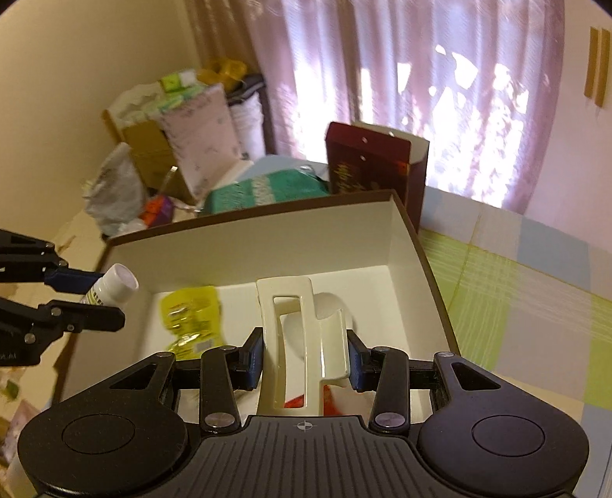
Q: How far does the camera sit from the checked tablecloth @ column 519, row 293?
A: About 11.6 in.
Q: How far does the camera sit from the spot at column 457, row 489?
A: About 1.3 in.
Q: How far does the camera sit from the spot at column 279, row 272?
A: About 14.4 in.
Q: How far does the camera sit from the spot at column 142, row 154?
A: About 38.6 in.
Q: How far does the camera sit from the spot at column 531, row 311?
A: About 10.7 in.
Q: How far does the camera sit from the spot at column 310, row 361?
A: About 4.6 in.
